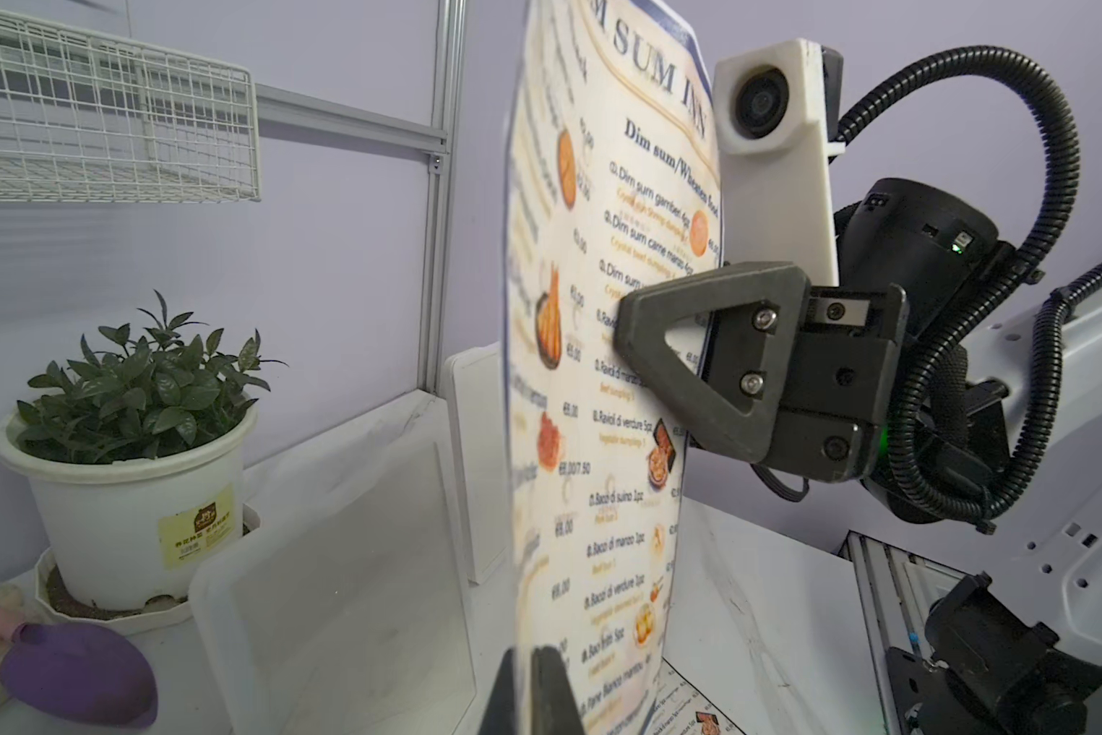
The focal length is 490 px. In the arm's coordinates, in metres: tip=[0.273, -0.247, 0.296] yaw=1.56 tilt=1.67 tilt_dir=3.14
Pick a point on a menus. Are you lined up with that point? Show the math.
Menus: at (613, 209)
Going straight down, the gripper lands at: (538, 675)
Error right in the picture ≈ 0.009 m
Error up in the picture ≈ 0.067 m
Picture right, in the arm's axes = (cos(yaw), sin(yaw)) = (cos(1.56), sin(1.56)) = (0.011, 1.000)
Picture up, in the arm's axes = (-sin(yaw), cos(yaw)) = (-1.000, 0.011)
Move = error right × picture right + error up × picture up = 0.009 × (0.011, 1.000) + 0.067 × (-1.000, 0.011) = (-0.067, 0.010) m
New position = tip + move = (0.273, -0.247) + (-0.067, 0.010) = (0.206, -0.237) m
Length of the move = √((-0.067)² + 0.010²) = 0.068 m
Lined up (within 0.02 m)? 0.068 ≥ 0.02, so no
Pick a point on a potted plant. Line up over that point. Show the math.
Potted plant: at (122, 446)
Going straight down, the gripper lands at: (538, 675)
Error right in the picture ≈ -0.290 m
Error up in the picture ≈ 0.251 m
Picture right, in the arm's axes = (cos(yaw), sin(yaw)) = (cos(1.56), sin(1.56)) = (0.011, 1.000)
Picture up, in the arm's axes = (-sin(yaw), cos(yaw)) = (-1.000, 0.011)
Move = error right × picture right + error up × picture up = -0.290 × (0.011, 1.000) + 0.251 × (-1.000, 0.011) = (-0.254, -0.287) m
New position = tip + move = (0.273, -0.247) + (-0.254, -0.287) = (0.019, -0.534) m
Length of the move = √((-0.254)² + (-0.287)²) = 0.383 m
Lined up before the move (within 0.02 m)? 0.383 ≥ 0.02, so no
